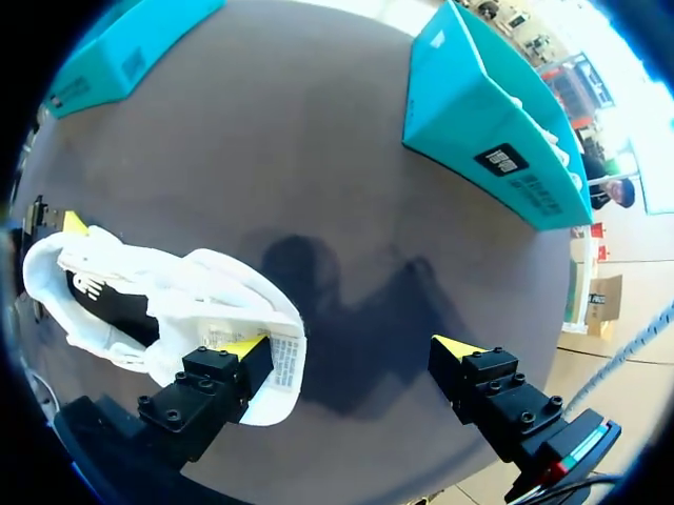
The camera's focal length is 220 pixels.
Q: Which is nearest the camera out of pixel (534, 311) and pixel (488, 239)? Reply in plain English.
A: It looks like pixel (488, 239) is nearer.
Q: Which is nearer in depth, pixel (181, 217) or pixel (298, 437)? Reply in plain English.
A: I'd say pixel (181, 217).
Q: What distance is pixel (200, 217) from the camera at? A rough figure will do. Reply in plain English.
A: Maybe 7 inches.
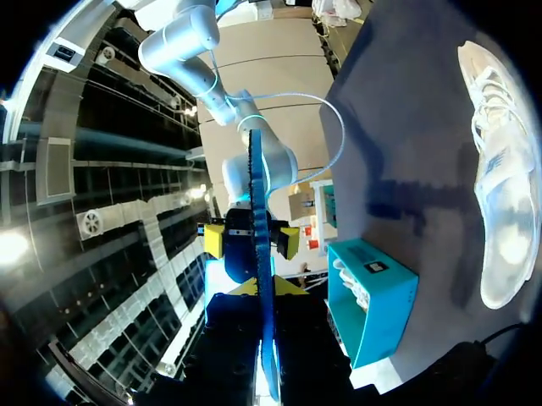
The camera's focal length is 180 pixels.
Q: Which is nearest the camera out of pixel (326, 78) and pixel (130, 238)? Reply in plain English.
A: It looks like pixel (326, 78) is nearer.
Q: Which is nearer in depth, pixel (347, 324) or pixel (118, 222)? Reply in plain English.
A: I'd say pixel (347, 324).
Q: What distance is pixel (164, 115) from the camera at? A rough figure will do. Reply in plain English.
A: Maybe 206 inches.
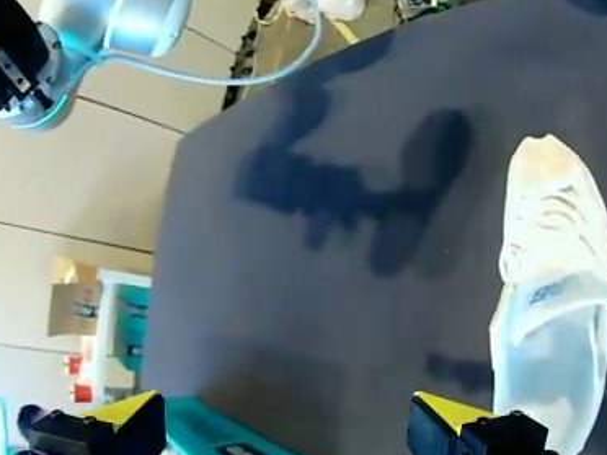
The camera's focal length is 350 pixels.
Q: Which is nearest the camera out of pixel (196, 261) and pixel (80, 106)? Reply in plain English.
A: It looks like pixel (196, 261) is nearer.
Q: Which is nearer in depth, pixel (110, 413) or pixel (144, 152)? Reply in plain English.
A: I'd say pixel (110, 413).
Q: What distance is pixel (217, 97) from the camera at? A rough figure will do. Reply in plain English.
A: Maybe 92 inches.
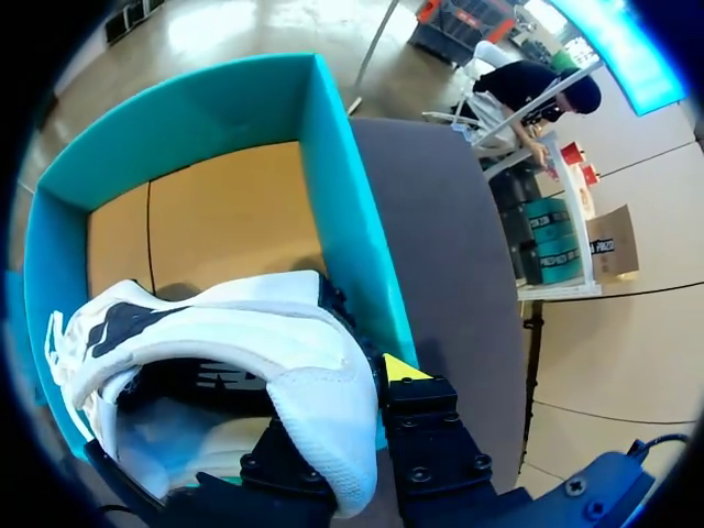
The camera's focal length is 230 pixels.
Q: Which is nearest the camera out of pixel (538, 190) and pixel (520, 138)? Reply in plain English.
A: It looks like pixel (520, 138) is nearer.
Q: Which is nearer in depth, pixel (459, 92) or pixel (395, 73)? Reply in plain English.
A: I'd say pixel (395, 73).
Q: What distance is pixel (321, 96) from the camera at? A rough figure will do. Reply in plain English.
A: Maybe 5 inches.
